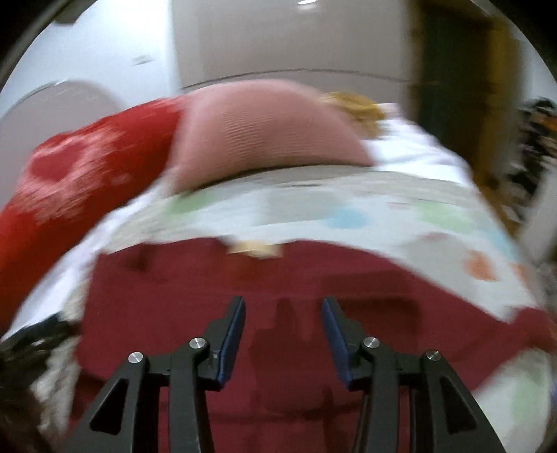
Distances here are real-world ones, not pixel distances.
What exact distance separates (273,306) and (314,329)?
0.148ft

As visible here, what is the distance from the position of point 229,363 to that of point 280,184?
1.006 ft

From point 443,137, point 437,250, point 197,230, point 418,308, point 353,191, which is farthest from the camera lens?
point 443,137

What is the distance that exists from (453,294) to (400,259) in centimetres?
8.0

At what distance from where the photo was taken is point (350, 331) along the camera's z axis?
0.08 metres

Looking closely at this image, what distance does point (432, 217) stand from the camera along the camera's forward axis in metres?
0.28

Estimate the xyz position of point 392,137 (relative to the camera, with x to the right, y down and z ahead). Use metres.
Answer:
(0.360, -0.350, 0.552)

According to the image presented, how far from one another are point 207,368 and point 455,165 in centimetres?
71.7

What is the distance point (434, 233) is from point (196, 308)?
1.048 feet

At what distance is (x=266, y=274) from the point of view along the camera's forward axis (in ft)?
0.74

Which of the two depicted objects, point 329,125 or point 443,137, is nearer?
point 329,125

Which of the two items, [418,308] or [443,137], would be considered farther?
[443,137]

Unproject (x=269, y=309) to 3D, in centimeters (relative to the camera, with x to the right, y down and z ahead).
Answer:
(-0.9, 5.8, 19.2)

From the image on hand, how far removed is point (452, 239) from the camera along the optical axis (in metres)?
0.24

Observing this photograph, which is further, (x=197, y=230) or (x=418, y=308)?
(x=197, y=230)

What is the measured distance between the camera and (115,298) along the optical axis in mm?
181

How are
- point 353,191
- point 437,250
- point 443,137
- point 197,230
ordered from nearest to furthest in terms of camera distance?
point 437,250 < point 197,230 < point 353,191 < point 443,137

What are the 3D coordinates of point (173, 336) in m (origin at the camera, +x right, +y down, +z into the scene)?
(-0.097, 0.081, 0.166)

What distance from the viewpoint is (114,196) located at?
0.35 m

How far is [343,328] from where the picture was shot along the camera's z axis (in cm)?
8.6

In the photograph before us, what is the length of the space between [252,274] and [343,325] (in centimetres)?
14.9

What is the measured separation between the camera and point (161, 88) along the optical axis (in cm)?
134.3

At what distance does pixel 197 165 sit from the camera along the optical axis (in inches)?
12.44
